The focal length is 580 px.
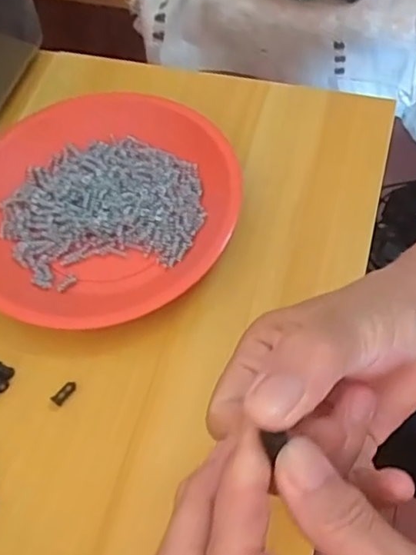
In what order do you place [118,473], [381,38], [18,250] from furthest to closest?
[381,38]
[18,250]
[118,473]

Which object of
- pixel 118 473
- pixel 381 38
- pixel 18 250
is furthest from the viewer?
pixel 381 38

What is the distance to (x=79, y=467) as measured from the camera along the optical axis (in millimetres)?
376

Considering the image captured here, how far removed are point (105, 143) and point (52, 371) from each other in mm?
184

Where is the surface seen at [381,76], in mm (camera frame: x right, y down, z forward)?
(182, -207, 587)

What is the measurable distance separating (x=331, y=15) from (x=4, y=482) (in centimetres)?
48.6

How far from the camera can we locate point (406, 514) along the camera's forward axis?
0.50 metres

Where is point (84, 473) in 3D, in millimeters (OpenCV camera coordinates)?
(-72, 120, 375)

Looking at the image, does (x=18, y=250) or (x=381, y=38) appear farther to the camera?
(x=381, y=38)

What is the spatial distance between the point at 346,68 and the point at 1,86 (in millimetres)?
325

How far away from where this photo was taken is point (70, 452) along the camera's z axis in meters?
0.38

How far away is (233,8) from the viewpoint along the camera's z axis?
0.60 meters

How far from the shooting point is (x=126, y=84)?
0.52 m

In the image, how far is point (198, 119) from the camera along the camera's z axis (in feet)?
1.50

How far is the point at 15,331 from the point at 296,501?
0.28 metres

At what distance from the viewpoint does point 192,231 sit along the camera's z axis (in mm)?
430

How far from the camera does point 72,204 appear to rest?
0.45 m

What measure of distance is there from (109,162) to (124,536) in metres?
0.27

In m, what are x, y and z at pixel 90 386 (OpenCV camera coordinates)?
(-0.072, 0.071, 0.395)

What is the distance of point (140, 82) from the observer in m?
0.51

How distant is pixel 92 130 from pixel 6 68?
0.10 m

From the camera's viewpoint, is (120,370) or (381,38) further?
(381,38)
